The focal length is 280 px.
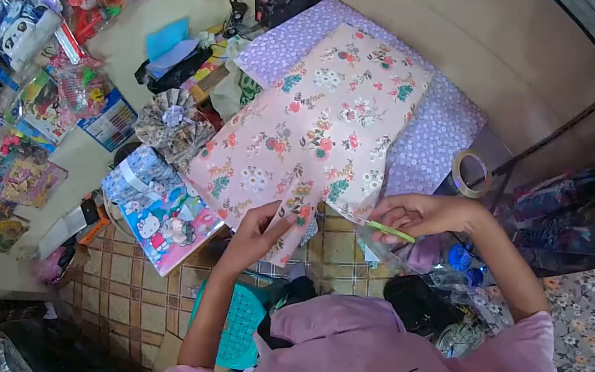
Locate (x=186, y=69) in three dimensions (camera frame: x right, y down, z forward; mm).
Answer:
(-485, -510, 1070)

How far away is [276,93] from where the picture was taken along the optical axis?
439mm

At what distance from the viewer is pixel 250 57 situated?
56.9cm

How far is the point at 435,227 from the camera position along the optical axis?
1.079 feet

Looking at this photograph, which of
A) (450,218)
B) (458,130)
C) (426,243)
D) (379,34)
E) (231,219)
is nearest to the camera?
(450,218)

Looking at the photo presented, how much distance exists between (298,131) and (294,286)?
3.548 ft

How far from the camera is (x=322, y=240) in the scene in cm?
145.3

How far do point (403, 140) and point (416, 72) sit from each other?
135 mm

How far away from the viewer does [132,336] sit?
1280mm

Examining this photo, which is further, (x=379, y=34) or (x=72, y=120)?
(x=72, y=120)

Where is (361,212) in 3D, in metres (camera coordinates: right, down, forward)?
(0.101, 0.042, 0.429)

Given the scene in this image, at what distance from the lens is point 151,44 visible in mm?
1071

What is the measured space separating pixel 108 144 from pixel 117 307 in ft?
3.21

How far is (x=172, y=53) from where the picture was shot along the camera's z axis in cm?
105.0

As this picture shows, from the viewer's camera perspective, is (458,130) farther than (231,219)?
Yes

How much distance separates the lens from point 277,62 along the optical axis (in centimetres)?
56.1

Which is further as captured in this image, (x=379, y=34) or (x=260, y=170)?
(x=379, y=34)

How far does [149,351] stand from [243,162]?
4.986ft

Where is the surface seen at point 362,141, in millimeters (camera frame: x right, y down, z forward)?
(100, -68, 415)

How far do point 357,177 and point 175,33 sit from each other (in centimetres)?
119.0

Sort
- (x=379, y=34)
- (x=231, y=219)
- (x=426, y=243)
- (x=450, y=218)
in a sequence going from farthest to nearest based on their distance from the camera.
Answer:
(x=426, y=243), (x=379, y=34), (x=231, y=219), (x=450, y=218)

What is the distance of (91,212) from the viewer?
4.542 feet

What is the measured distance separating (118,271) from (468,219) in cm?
175.2
